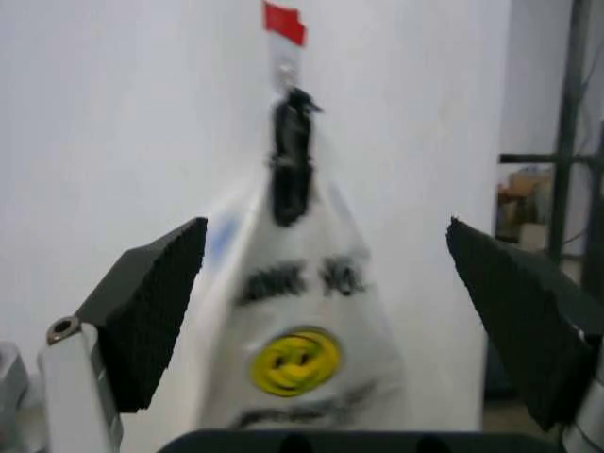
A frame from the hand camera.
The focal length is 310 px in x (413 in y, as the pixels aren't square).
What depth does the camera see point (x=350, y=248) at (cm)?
That's 41.9 cm.

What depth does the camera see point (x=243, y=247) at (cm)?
That's 34.1 cm.

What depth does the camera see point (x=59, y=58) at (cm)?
That's 27.8 cm.

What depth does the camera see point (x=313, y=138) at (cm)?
That's 41.3 cm.

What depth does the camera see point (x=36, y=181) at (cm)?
That's 28.0 cm.

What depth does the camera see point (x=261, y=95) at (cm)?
That's 37.2 cm.

